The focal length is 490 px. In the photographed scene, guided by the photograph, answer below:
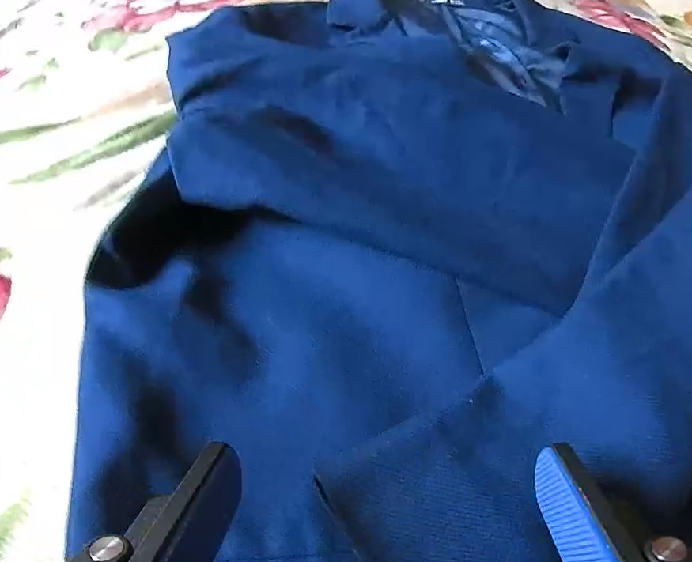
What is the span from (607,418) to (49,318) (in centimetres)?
20.0

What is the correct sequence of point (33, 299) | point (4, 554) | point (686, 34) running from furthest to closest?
point (686, 34), point (33, 299), point (4, 554)

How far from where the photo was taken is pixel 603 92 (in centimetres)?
28.9

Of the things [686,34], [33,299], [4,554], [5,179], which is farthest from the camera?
[686,34]

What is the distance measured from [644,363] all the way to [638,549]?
0.08 meters

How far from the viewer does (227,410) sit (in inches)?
5.37

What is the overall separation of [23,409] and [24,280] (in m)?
0.06

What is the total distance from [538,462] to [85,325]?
14.7cm

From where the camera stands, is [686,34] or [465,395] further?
[686,34]

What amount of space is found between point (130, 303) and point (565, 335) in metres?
0.14

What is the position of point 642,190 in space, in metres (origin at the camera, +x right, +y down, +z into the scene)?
(0.149, -0.050, 0.213)

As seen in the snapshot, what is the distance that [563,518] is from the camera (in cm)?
8.6

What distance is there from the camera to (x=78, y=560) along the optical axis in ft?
0.21

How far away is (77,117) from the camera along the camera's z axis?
262mm

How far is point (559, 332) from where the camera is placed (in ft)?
0.48

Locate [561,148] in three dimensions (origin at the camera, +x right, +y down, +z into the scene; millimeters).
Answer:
(108, -70, 226)

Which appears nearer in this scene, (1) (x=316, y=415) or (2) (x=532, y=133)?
(1) (x=316, y=415)

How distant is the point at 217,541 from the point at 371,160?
0.543ft

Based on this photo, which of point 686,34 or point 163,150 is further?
point 686,34

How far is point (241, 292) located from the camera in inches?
6.64

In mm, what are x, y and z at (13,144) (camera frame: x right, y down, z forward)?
(-211, -91, 247)

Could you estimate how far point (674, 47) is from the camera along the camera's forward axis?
1.396 ft

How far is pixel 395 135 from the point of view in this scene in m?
0.22
